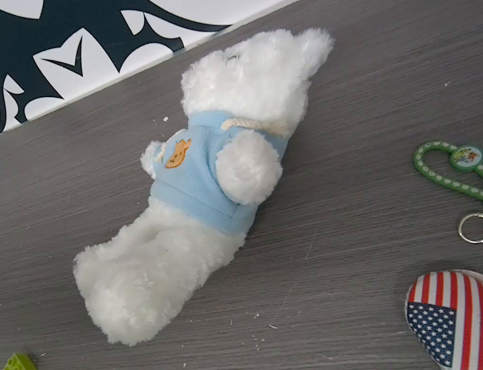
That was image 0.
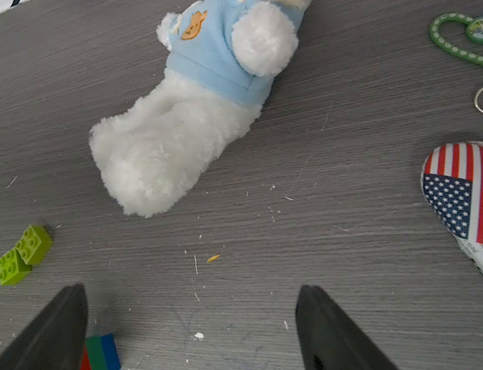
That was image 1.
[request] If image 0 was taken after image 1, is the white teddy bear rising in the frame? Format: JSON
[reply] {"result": "no"}
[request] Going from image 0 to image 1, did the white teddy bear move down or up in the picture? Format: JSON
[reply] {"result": "up"}
